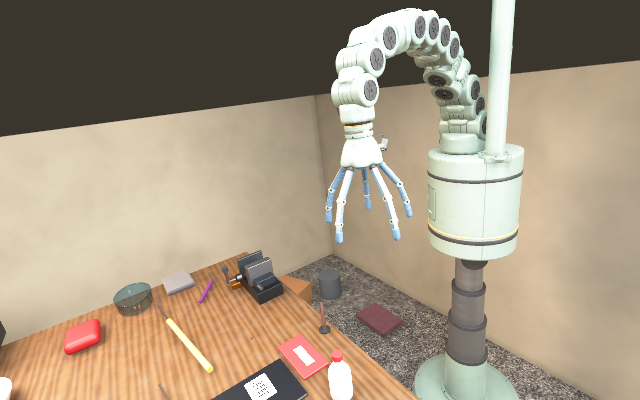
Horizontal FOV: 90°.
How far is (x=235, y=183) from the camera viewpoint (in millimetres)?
2534

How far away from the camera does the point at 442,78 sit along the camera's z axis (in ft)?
2.873

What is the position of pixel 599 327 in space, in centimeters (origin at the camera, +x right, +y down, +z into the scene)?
(128.2, 58.5, 147.0)

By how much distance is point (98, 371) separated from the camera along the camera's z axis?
1.135 meters

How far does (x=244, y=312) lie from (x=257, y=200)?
55.74 inches

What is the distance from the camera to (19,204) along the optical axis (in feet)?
5.990

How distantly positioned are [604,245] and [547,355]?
72.2 centimetres

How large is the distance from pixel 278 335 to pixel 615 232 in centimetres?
143.1

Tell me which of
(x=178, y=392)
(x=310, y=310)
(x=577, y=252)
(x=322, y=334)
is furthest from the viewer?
(x=577, y=252)

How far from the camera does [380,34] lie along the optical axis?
62.0cm

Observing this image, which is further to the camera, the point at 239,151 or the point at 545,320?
the point at 239,151

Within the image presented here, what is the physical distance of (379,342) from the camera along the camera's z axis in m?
2.081

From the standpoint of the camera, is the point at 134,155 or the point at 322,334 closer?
the point at 322,334

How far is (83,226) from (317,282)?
5.779 ft

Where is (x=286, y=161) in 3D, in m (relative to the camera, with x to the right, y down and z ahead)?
(-0.288, -0.331, 2.755)

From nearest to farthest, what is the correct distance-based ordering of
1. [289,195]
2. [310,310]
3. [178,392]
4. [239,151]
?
[178,392] → [310,310] → [239,151] → [289,195]

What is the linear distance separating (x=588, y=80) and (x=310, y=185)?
206.7 centimetres

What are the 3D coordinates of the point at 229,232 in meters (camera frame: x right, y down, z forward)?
(-0.731, 0.262, 2.588)

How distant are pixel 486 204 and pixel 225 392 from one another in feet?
3.228

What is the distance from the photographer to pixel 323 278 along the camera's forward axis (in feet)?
8.331

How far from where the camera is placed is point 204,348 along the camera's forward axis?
1.181 meters

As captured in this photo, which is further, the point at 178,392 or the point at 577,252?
the point at 577,252

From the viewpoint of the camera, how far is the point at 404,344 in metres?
2.041
